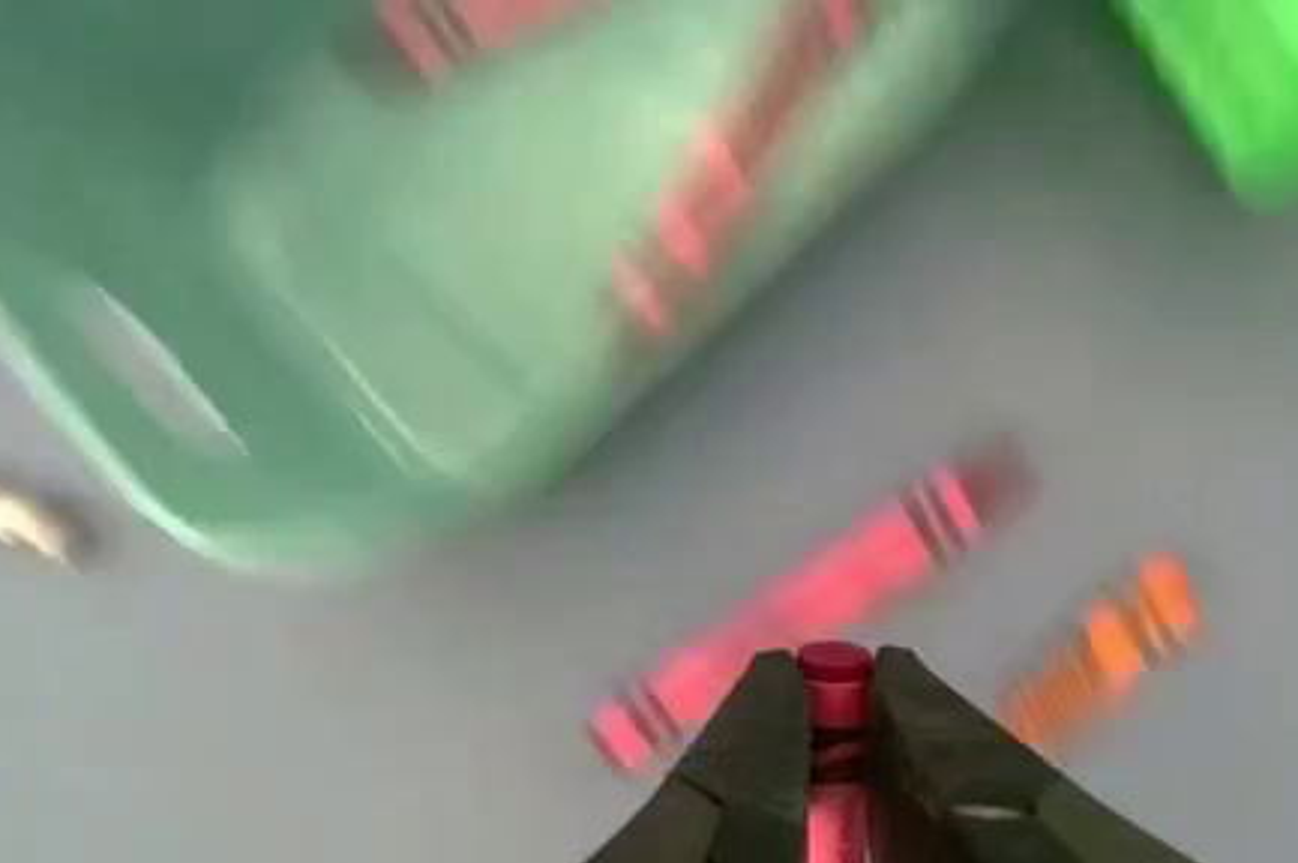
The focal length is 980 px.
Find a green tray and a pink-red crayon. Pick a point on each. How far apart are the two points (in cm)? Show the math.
Green tray: at (271, 244), depth ≈ 18.7 cm
Pink-red crayon: at (930, 522), depth ≈ 17.2 cm
Gap across the image ≈ 13.5 cm
Depth gap = 18.7 − 17.2 = 1.5 cm
Total distance = √(gap across the image² + depth gap²) = √(13.5² + 1.5²) = 13.6 cm
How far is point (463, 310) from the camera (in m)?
0.18
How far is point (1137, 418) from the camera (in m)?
0.17
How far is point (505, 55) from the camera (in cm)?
18.0
